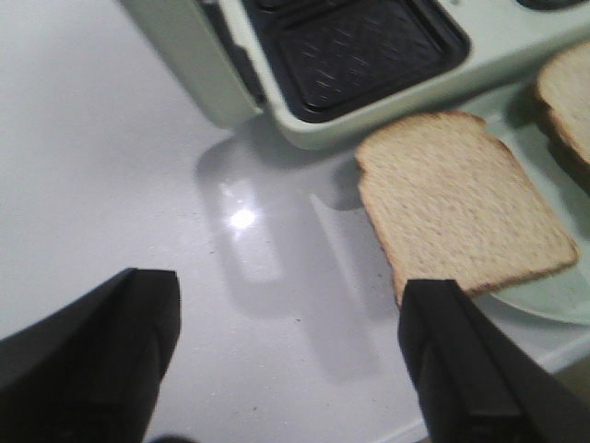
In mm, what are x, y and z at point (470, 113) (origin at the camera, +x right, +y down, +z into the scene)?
(127, -63, 332)

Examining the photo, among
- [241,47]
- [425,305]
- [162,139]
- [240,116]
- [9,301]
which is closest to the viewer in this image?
[425,305]

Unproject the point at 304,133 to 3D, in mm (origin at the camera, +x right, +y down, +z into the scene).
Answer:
(6, -48, 318)

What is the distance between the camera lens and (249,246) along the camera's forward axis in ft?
1.124

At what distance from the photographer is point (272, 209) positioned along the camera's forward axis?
355 millimetres

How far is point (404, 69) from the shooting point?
0.329 metres

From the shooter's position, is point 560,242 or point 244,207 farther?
point 244,207

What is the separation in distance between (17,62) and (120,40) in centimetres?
12.3

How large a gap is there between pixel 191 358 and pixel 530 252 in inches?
9.04

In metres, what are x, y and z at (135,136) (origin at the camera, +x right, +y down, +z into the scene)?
(-0.149, -0.060, 0.420)

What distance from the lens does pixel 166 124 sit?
421mm

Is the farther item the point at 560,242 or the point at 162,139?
the point at 162,139

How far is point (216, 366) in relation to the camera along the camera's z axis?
304 mm

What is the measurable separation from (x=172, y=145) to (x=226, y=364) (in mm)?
200

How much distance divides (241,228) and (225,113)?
112mm

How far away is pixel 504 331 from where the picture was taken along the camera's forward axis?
288 mm

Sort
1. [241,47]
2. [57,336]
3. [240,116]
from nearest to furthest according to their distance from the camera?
[57,336] < [240,116] < [241,47]

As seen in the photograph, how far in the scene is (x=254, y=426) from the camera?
282 millimetres

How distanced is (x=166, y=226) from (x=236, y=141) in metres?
0.094

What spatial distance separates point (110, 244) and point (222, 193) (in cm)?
9.9

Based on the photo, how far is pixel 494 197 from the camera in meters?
0.302

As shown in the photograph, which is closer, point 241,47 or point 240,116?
point 240,116

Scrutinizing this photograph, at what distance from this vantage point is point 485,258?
0.280 m
